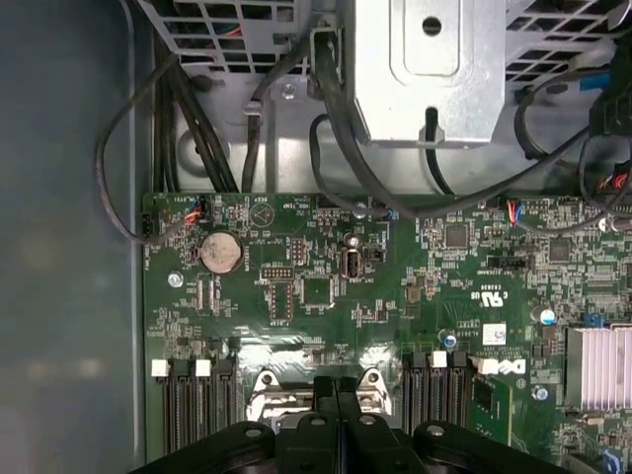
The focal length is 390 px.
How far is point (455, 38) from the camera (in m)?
0.122
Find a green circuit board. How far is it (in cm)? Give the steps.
Position in the image: (330, 290)
Edges: (144, 325), (565, 333)
Apparent size = sqrt((565 - 144)**2 + (333 - 325)**2) = 421 px
True size ~ 22.5 cm
Distance from the camera = focal length * true size / apparent size = 390 * 22.5 / 421 = 20.8 cm
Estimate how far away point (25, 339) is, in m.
0.112
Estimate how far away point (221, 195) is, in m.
0.200
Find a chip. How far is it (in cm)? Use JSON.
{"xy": [455, 232], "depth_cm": 20.7}
